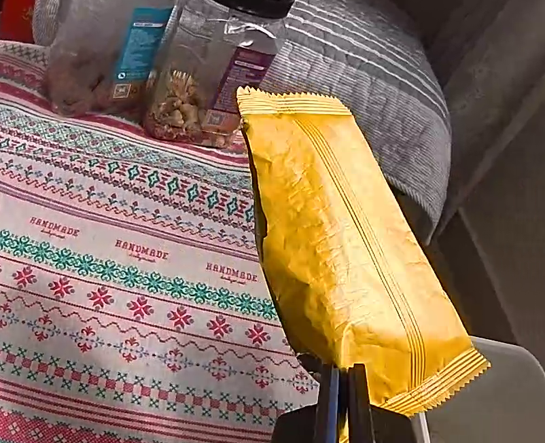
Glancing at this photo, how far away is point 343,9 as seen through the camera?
51.9 cm

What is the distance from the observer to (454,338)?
0.417 feet

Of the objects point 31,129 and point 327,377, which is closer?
point 327,377

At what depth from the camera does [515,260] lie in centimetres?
75.0

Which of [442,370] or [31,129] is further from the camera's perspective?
[31,129]

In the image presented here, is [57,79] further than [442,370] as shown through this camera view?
Yes

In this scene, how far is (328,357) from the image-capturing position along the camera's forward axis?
0.117m

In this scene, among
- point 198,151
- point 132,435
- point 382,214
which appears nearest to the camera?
point 382,214

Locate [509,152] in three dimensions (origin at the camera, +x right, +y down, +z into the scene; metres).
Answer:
(0.520, -0.170, 0.821)

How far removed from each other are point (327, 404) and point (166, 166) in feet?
0.972

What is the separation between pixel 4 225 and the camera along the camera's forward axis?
10.35 inches

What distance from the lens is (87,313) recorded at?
249mm

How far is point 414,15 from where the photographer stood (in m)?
0.941

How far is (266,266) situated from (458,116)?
0.632 m

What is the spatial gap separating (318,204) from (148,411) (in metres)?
0.172

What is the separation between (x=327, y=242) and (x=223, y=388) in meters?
0.167

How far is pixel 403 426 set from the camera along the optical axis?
0.086m

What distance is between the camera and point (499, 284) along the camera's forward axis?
0.776 metres

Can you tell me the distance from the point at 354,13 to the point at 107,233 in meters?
0.450

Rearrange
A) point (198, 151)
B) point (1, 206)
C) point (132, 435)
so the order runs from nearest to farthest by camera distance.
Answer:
1. point (132, 435)
2. point (1, 206)
3. point (198, 151)

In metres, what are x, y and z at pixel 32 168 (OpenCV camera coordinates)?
(-0.194, -0.047, 0.294)

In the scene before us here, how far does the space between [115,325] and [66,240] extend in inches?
3.02

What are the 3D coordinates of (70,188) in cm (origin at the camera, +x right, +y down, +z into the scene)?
(-16.1, -3.0, 30.4)
